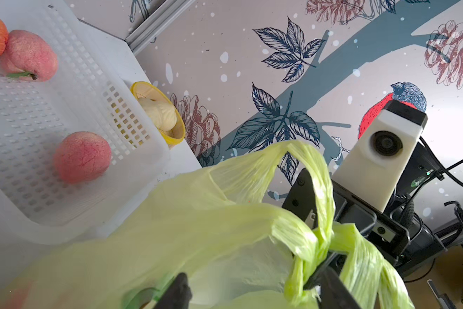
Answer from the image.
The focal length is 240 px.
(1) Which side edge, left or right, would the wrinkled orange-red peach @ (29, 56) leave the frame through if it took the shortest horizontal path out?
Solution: left
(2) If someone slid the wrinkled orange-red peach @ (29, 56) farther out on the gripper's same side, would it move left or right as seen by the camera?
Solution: left
